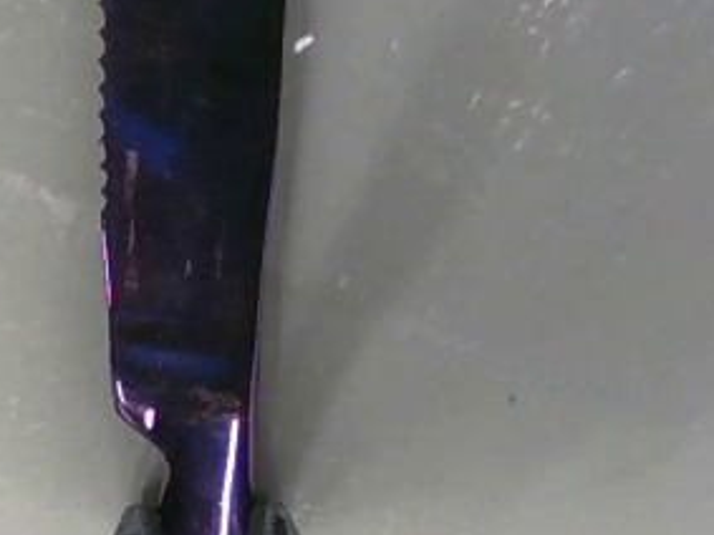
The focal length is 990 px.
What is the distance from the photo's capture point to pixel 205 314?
0.110m

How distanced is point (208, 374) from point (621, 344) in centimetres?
5.0

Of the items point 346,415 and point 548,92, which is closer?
point 548,92

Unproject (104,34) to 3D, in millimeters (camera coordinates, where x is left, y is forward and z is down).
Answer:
(24, 93, -22)

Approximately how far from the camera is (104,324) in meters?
0.116

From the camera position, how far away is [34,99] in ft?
0.320

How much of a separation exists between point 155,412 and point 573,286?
0.052 metres

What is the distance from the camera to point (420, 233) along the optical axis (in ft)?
0.369

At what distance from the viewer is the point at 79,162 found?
10.3 cm

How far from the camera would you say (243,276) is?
0.108 m

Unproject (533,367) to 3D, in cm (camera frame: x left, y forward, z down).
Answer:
(-2.2, 12.5, 1.3)

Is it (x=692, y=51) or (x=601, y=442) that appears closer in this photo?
(x=692, y=51)

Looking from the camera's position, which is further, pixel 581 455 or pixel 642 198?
pixel 581 455

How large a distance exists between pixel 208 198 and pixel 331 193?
1.4 centimetres

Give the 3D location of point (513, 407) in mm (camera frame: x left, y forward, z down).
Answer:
(-20, 129, 18)

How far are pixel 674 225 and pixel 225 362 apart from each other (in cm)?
5.2

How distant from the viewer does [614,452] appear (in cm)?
13.5

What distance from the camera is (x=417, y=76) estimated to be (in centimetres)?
10.2

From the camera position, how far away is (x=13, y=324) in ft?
0.376

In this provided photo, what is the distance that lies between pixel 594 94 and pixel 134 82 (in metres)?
0.046

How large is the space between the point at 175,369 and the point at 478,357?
37mm
